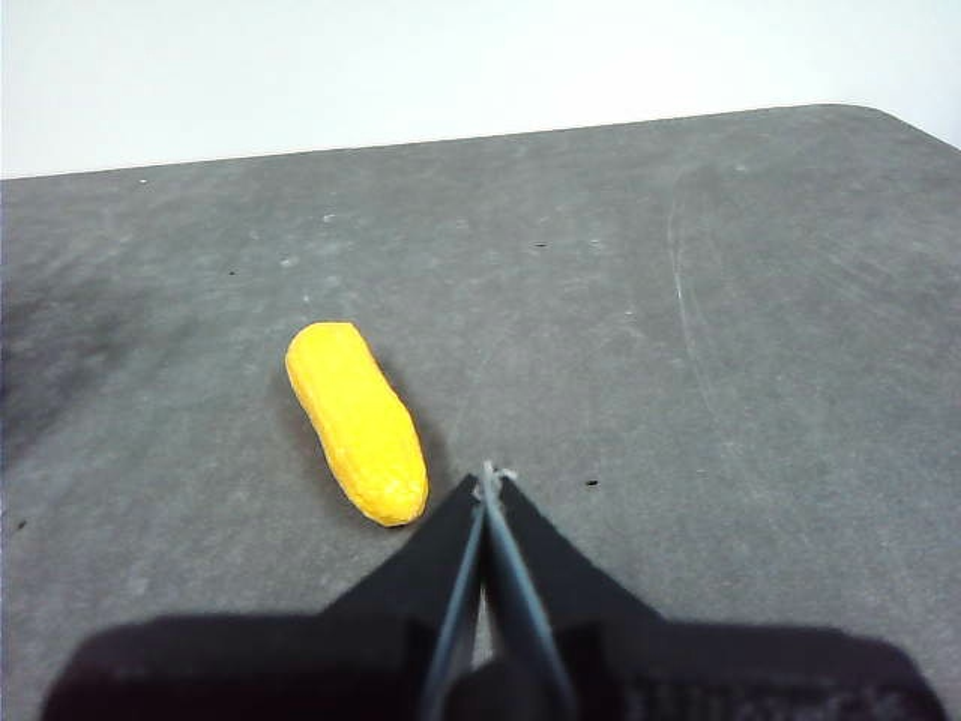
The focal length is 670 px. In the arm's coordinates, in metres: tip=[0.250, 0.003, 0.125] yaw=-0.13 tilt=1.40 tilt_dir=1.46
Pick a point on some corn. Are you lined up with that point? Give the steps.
Corn: at (356, 422)
Spot straight below the gripper: below the image
Error right in the image ≈ -0.062 m
Error up in the image ≈ 0.127 m
Image right, in the arm's axes = (cos(yaw), sin(yaw)) = (cos(-0.13), sin(-0.13)) = (0.992, -0.130)
Image up, in the arm's axes = (-sin(yaw), cos(yaw)) = (0.130, 0.992)
Move = error right × image right + error up × image up = -0.062 × (0.992, -0.130) + 0.127 × (0.130, 0.992) = (-0.045, 0.134) m
Goal = tip + move = (0.250, 0.003) + (-0.045, 0.134) = (0.205, 0.137) m
Distance to move = √((-0.045)² + 0.134²) = 0.141 m
Lined up (within 0.02 m)? 0.141 ≥ 0.02, so no
